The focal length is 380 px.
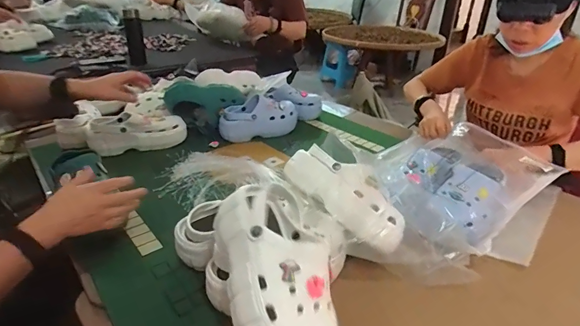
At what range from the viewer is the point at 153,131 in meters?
1.007

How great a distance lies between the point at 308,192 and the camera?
67.0 centimetres

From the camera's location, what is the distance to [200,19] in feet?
5.545

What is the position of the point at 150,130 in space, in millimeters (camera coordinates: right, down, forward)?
(-372, -88, 1000)

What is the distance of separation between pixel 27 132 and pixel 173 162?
497 mm

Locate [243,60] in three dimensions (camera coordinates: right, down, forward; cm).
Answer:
(-20.9, -46.4, 169.5)

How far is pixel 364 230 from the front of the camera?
2.017ft

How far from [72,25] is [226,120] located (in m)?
1.385

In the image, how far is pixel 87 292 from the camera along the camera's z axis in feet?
2.003

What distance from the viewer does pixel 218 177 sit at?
877 mm

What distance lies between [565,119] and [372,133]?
1.601 feet

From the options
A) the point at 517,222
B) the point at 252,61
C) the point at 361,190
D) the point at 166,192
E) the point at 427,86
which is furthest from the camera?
the point at 252,61

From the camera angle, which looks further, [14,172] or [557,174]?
[14,172]

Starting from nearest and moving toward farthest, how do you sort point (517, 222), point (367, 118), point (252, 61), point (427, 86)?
point (517, 222) → point (427, 86) → point (367, 118) → point (252, 61)

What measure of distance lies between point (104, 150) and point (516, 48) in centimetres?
105.0

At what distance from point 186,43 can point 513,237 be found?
1.541m

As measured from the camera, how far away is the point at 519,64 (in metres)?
0.957

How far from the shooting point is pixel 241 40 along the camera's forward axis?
1811 mm

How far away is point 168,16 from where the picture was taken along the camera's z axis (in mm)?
2394

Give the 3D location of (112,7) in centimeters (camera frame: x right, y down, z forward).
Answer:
(-91.3, -80.3, 190.5)

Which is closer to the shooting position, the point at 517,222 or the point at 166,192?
the point at 517,222

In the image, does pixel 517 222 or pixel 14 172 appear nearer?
pixel 517 222

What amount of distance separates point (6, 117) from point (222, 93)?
663 millimetres
